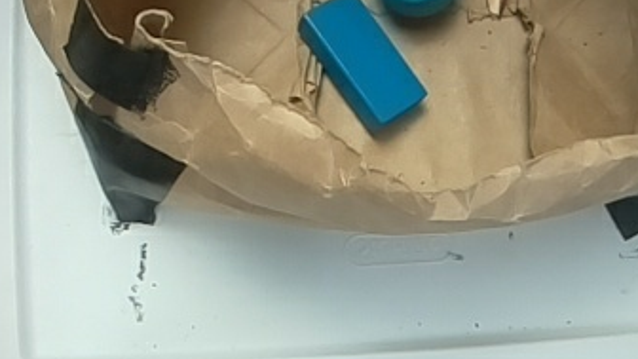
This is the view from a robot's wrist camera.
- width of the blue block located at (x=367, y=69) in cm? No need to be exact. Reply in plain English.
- Width-wise, the blue block located at (x=367, y=69) comes in at 3 cm.
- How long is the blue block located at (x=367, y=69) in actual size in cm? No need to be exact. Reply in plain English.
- From one end to the other, the blue block located at (x=367, y=69) is roughly 6 cm.
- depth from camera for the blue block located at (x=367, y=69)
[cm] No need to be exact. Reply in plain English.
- From the lens, the blue block located at (x=367, y=69) is about 28 cm away.
